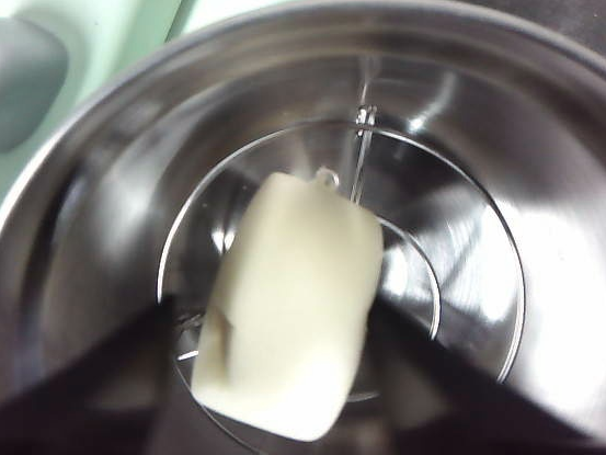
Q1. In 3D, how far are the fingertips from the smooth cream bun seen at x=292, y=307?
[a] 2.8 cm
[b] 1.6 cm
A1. [b] 1.6 cm

